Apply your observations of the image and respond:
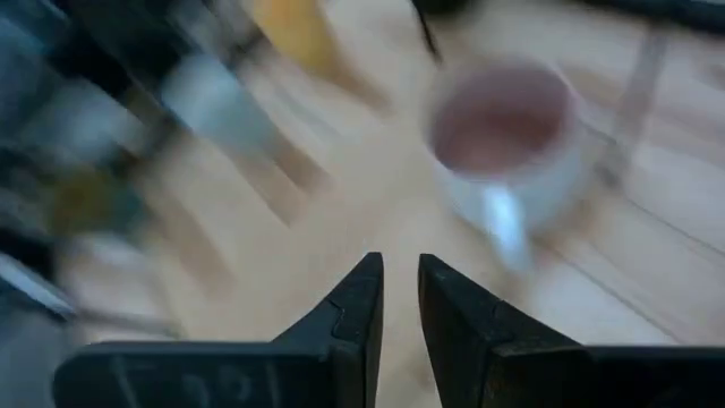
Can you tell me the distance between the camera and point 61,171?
1.860 feet

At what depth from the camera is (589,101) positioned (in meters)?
0.35

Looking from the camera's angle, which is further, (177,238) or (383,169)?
(177,238)

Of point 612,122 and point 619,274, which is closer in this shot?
point 619,274

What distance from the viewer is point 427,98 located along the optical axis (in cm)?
43.9

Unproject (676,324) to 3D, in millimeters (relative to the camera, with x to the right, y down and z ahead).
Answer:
(210, 81, 250)

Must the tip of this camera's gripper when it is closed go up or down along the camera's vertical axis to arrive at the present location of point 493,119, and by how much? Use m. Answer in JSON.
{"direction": "up", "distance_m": 0.089}

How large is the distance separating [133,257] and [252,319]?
1.036 ft

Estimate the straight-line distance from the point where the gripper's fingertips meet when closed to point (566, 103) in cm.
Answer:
19.6

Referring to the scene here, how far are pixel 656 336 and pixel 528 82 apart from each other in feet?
0.65

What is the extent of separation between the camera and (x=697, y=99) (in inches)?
12.16

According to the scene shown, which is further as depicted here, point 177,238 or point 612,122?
point 177,238

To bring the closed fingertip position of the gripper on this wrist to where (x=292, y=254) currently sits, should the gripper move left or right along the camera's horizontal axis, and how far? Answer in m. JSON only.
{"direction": "left", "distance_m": 0.099}

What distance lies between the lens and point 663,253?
0.27 metres

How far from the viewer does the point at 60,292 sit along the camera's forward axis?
60.6 centimetres

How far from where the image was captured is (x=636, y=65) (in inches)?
13.58

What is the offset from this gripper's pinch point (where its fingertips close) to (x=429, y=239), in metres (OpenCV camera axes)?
(0.046, 0.013, 0.245)

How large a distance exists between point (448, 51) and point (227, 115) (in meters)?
0.29

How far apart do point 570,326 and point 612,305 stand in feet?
0.11

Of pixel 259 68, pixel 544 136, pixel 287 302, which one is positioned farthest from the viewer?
pixel 259 68

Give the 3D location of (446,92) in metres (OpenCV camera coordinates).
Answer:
(0.055, -0.083, 0.267)

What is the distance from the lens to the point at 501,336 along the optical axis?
0.196 feet

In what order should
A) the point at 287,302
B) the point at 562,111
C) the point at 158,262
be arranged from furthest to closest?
the point at 158,262 → the point at 287,302 → the point at 562,111

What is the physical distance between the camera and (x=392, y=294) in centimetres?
33.6

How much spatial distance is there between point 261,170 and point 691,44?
504 mm

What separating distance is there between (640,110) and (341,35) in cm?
44.2

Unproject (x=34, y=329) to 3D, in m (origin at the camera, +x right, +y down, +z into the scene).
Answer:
(-0.573, 0.208, 0.620)
